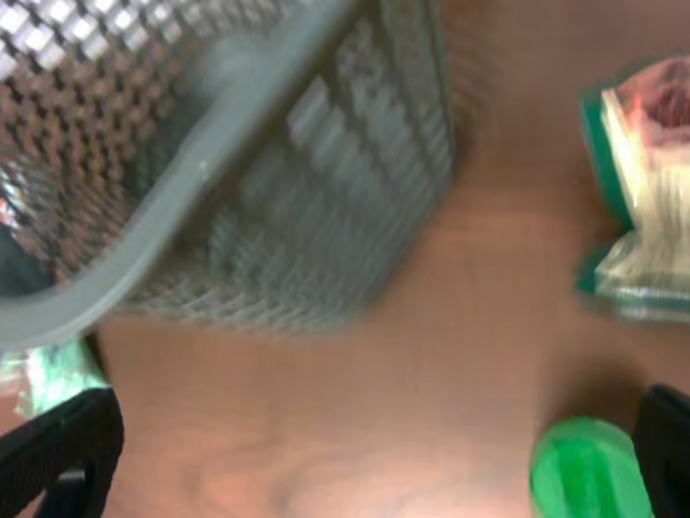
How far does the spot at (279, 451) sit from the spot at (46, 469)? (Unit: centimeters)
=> 36
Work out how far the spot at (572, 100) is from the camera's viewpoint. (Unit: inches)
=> 16
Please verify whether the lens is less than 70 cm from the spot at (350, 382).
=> yes
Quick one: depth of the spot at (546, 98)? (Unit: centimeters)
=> 41
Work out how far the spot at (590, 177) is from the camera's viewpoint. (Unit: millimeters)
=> 376
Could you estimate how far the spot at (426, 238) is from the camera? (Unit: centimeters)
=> 42
